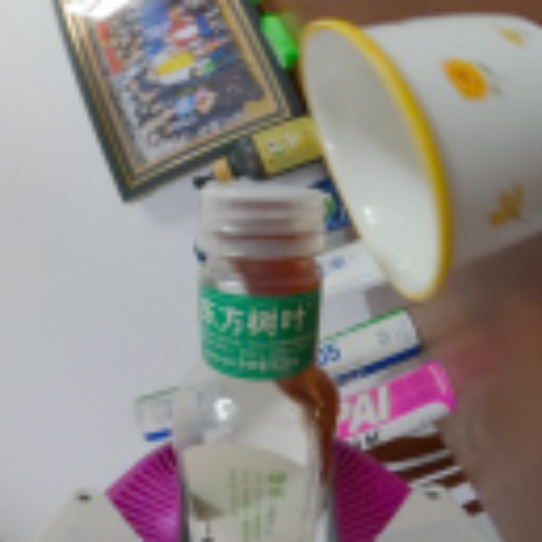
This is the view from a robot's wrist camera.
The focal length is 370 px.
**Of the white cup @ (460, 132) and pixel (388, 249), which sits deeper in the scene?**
pixel (388, 249)

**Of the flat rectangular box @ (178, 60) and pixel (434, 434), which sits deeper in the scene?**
pixel (434, 434)

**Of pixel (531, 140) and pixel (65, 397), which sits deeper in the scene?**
pixel (65, 397)

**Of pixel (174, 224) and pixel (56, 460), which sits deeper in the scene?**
pixel (56, 460)

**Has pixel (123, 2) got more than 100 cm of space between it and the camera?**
No.

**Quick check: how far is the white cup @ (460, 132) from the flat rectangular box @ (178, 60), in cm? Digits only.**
60

